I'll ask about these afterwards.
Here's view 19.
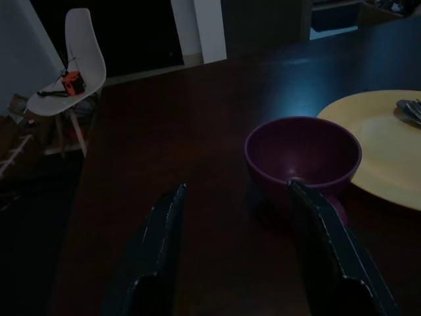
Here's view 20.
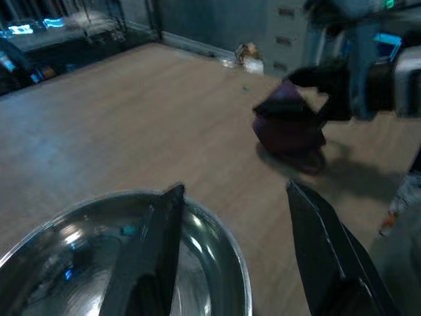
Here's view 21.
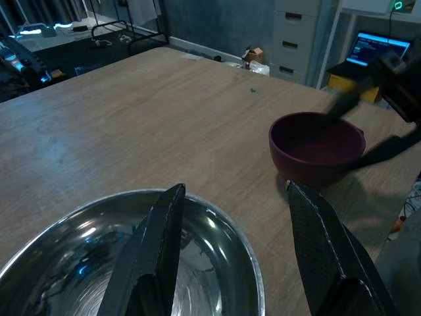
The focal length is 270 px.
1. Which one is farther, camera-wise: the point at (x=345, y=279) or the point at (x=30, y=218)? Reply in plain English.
The point at (x=30, y=218) sits farther back.
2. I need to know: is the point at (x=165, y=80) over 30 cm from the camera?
Yes.
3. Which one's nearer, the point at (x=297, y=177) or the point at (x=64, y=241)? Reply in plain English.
It's the point at (x=64, y=241).
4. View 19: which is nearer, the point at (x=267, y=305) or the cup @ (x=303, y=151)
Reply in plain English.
The point at (x=267, y=305) is closest.
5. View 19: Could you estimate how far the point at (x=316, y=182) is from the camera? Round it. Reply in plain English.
27 cm, roughly.
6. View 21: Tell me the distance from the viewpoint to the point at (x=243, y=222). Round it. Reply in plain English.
The depth is 29 cm.
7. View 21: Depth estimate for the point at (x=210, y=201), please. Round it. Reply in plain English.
About 31 cm from the camera.
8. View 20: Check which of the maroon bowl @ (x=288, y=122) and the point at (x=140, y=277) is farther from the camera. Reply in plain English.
My answer is the maroon bowl @ (x=288, y=122).
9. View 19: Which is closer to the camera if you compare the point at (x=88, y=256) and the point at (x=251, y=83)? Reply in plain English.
The point at (x=88, y=256).
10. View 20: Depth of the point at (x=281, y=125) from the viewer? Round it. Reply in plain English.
It's about 32 cm away.
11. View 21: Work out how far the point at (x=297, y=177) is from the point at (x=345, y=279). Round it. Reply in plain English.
My estimate is 22 cm.
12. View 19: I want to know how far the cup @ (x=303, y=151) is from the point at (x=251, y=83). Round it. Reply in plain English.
About 24 cm.
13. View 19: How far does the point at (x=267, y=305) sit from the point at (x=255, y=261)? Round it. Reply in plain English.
Approximately 4 cm.
